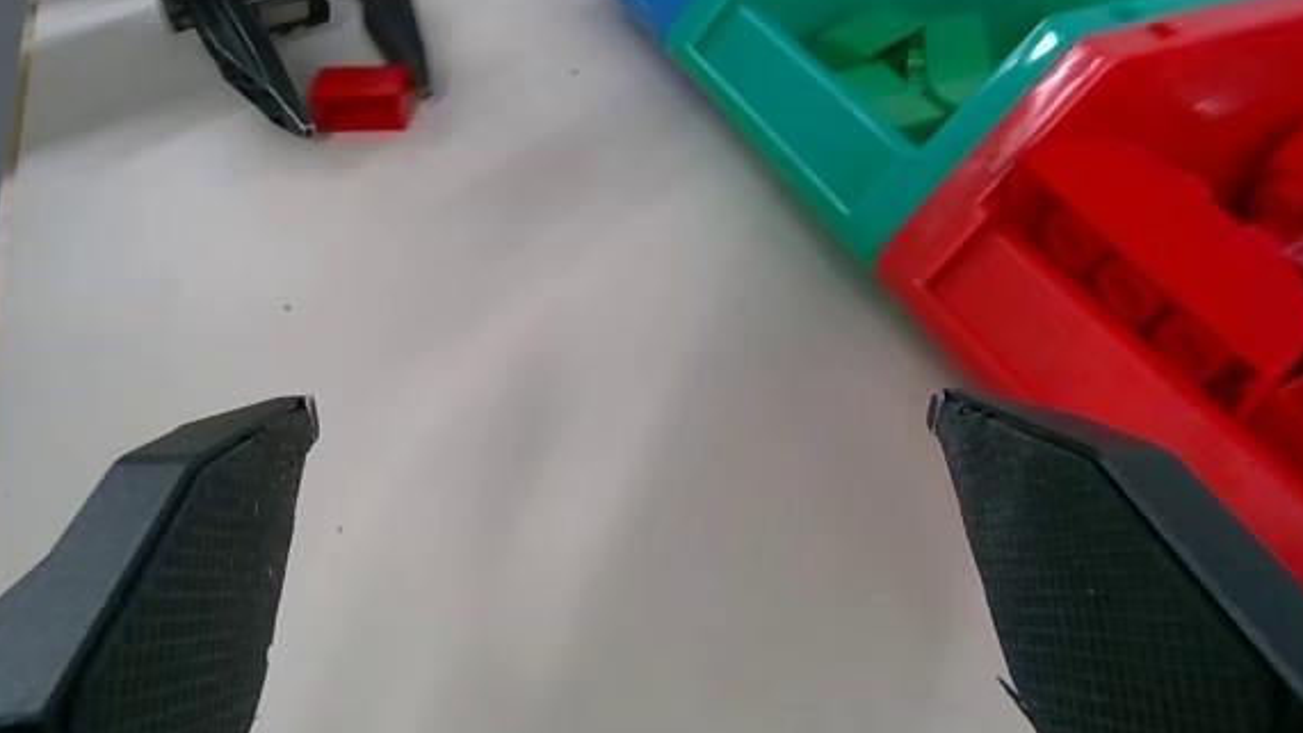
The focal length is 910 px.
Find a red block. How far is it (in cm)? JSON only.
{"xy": [352, 99], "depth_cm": 30.1}
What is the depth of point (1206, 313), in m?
0.162
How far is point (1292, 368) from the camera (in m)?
0.158
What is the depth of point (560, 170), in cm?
31.2
